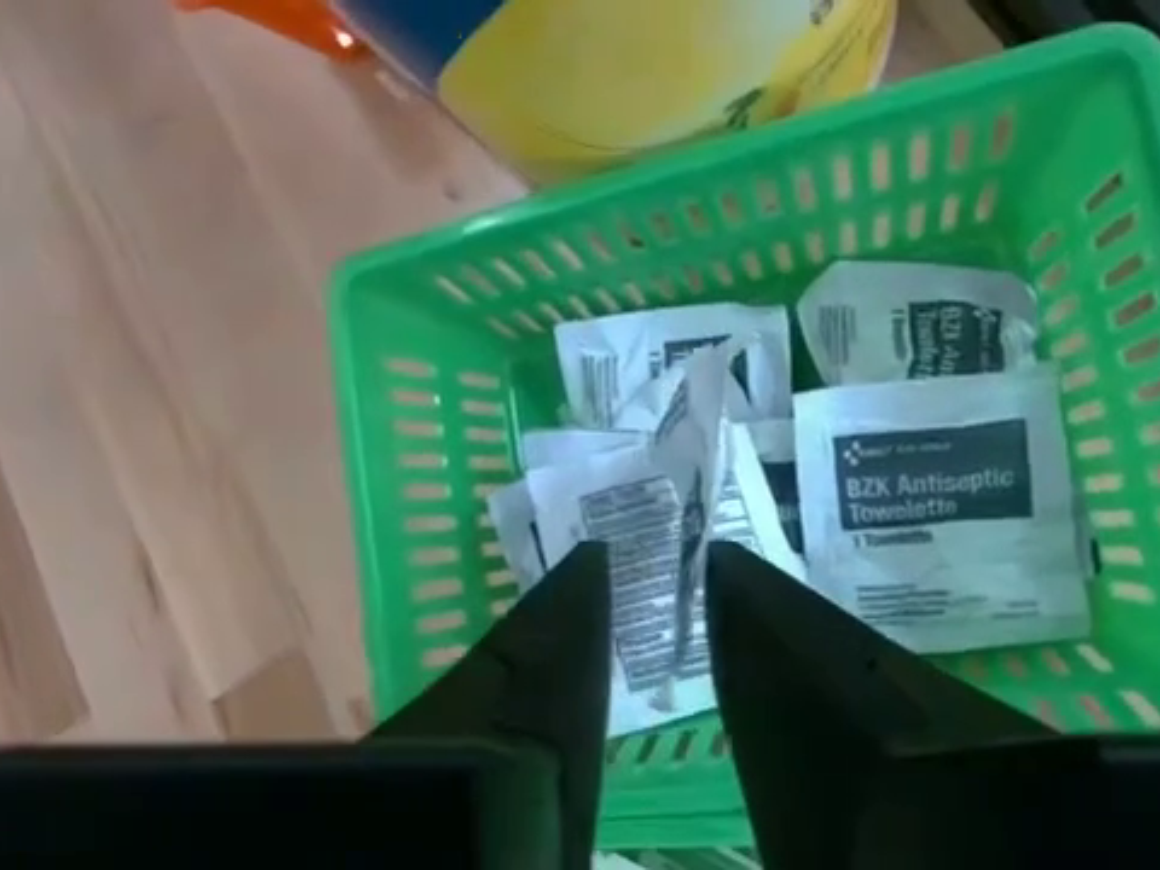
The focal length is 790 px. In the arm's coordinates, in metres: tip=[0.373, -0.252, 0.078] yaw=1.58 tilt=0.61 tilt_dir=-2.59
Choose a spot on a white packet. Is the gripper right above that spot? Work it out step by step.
White packet: at (651, 537)
Spot straight below the gripper: (755, 561)
Offset right in the image: about -0.014 m
Offset up in the image: about 0.005 m
Image right, in the arm's axes = (cos(yaw), sin(yaw)) = (cos(1.58), sin(1.58)) = (-0.009, 1.000)
Image up, in the arm's axes = (-sin(yaw), cos(yaw)) = (-1.000, -0.009)
Move = offset right * image right + offset up * image up = -0.014 * (-0.009, 1.000) + 0.005 * (-1.000, -0.009) = (-0.005, -0.014) m
Target = tip + move = (0.373, -0.252) + (-0.005, -0.014) = (0.368, -0.266) m
Distance to move = sqrt((-0.005)^2 + (-0.014)^2) = 0.015 m
Lined up (within 0.02 m)? 0.015 < 0.02, so yes
